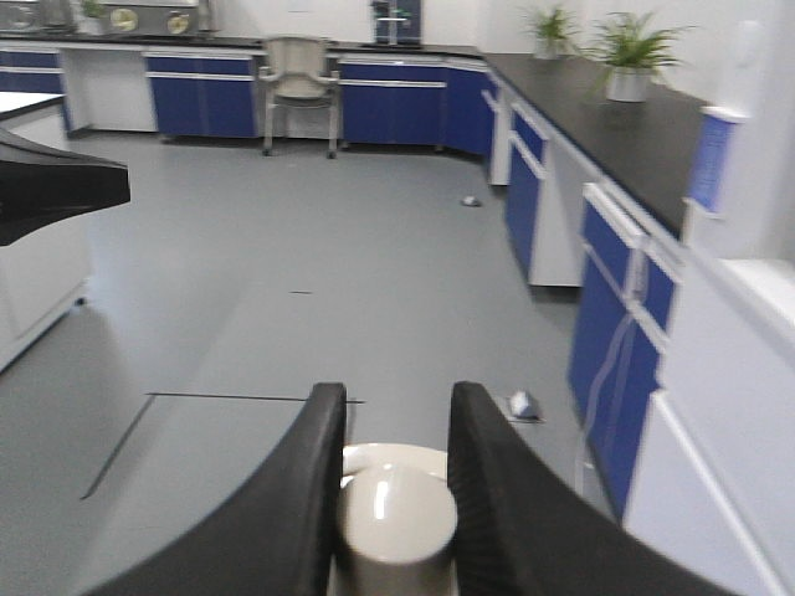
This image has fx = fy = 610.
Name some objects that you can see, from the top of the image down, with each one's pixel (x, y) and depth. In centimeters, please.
- green potted plant: [632, 55], 236.7 cm
- blue and white cabinet: [528, 171], 255.0 cm
- blue and white cabinet: [630, 281], 129.6 cm

